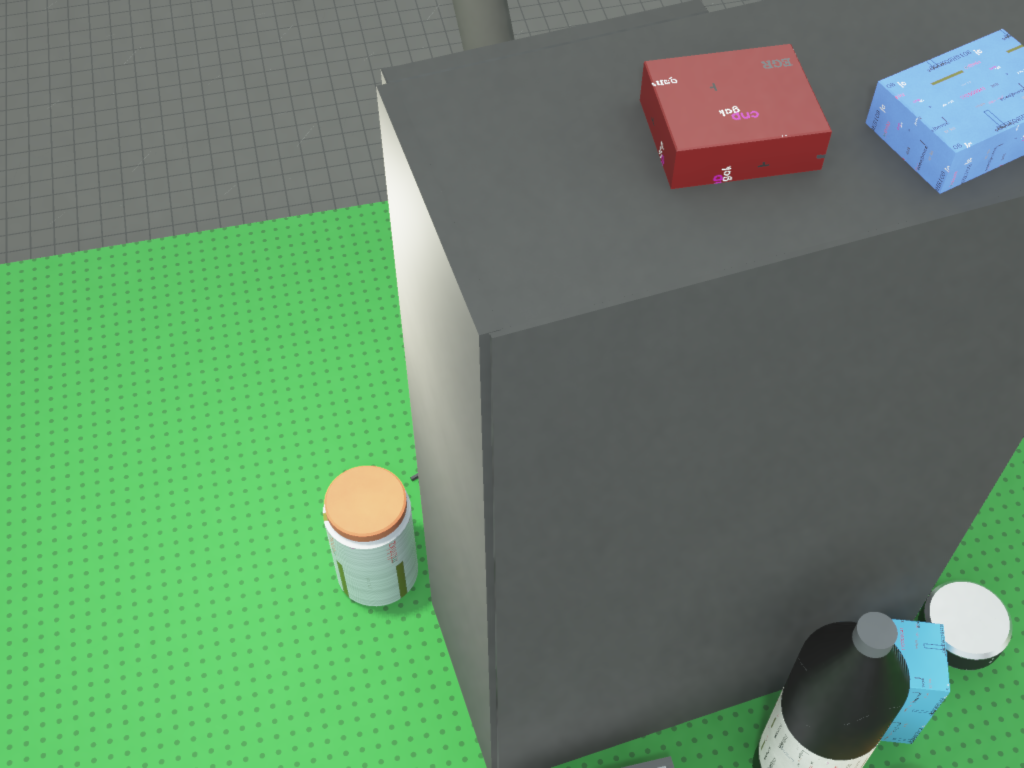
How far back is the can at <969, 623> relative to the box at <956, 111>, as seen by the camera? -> 56.3 cm
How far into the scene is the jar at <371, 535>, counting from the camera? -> 117.9 cm
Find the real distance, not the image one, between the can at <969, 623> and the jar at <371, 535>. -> 59.0 cm
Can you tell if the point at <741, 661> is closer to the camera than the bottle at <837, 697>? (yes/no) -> no
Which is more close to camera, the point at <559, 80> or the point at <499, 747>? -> the point at <559, 80>
